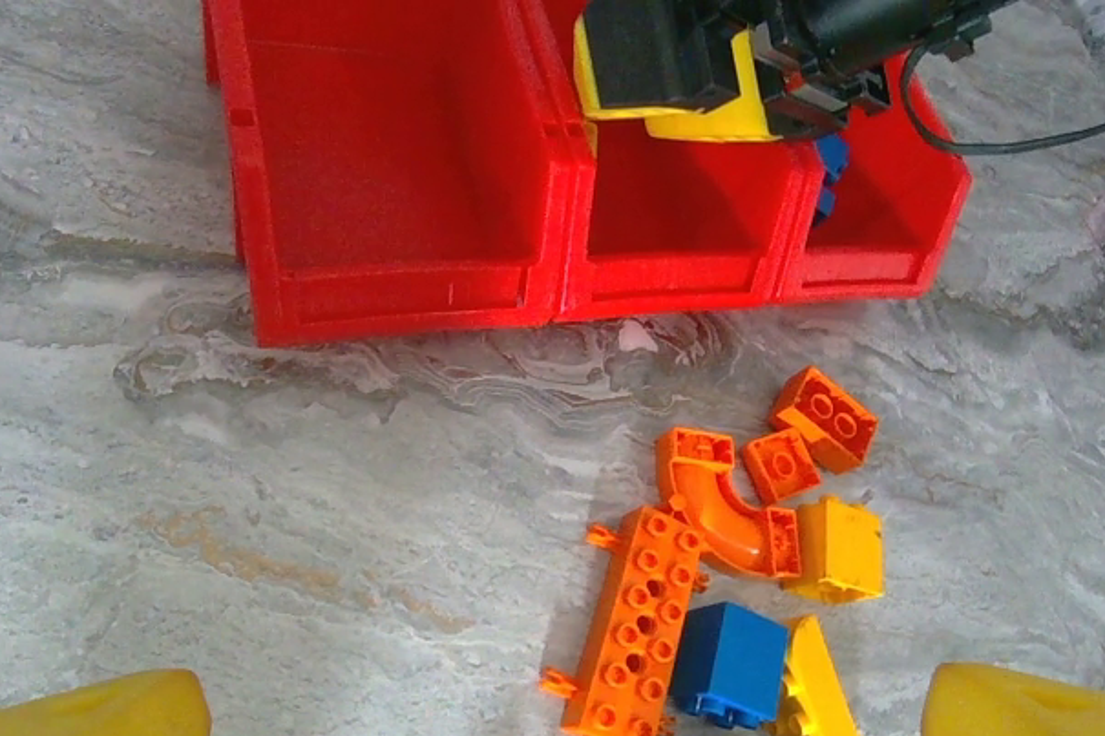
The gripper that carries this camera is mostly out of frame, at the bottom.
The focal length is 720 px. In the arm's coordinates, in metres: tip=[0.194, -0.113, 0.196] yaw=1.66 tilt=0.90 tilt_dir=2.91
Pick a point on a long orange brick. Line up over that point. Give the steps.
Long orange brick: at (643, 630)
Where the gripper would land: (366, 726)
Error right in the image ≈ 0.106 m
Error up in the image ≈ 0.037 m
Image right, in the arm's axes = (cos(yaw), sin(yaw)) = (cos(1.66), sin(1.66)) = (-0.089, 0.996)
Image up, in the arm's axes = (-sin(yaw), cos(yaw)) = (-0.996, -0.089)
Move = error right · image right + error up · image up = 0.106 · (-0.089, 0.996) + 0.037 · (-0.996, -0.089) = (-0.046, 0.102) m
Goal = tip + move = (0.194, -0.113) + (-0.046, 0.102) = (0.148, -0.011) m
Distance to move = √((-0.046)² + 0.102²) = 0.112 m
Lined up before moving (within 0.02 m)? 0.112 ≥ 0.02, so no
